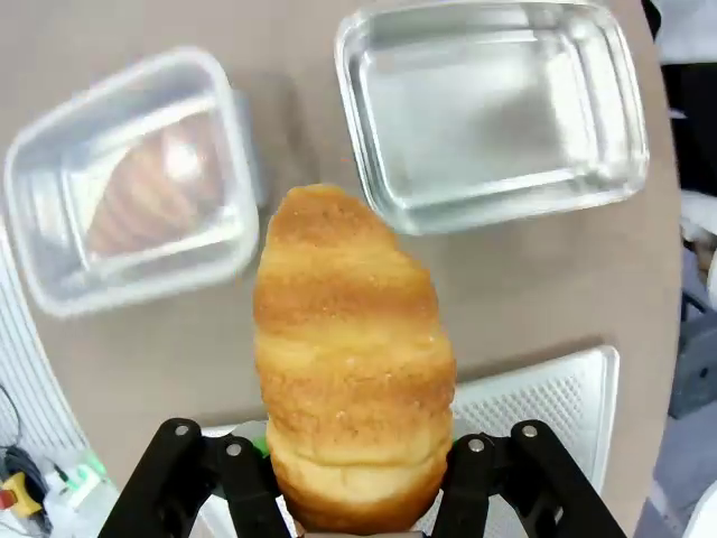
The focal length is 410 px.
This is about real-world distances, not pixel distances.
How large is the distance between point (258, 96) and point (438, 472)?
0.827 feet

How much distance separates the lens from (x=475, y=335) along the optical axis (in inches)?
11.63

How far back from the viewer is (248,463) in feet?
0.30

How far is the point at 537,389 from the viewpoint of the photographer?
1.002ft

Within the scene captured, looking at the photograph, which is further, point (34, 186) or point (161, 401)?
point (161, 401)

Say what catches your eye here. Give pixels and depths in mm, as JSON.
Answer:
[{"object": "sharp golden croissant", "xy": [352, 371], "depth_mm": 84}, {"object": "rectangular steel container", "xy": [492, 105], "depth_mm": 250}]

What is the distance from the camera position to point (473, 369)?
0.994ft

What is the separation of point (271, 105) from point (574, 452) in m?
0.40

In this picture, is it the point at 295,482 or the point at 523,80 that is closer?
the point at 295,482

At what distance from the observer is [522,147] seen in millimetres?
256

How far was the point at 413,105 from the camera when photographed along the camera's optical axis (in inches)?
9.92

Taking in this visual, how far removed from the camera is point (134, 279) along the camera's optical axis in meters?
0.24

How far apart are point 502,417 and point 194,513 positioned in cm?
28.2

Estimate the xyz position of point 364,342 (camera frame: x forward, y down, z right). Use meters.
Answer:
(0.087, 0.014, 0.001)

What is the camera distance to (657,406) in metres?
0.31

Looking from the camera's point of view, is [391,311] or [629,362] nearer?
[391,311]

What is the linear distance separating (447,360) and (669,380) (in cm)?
36.2

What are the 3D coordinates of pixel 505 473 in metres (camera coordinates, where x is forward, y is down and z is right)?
(0.098, 0.055, 0.041)
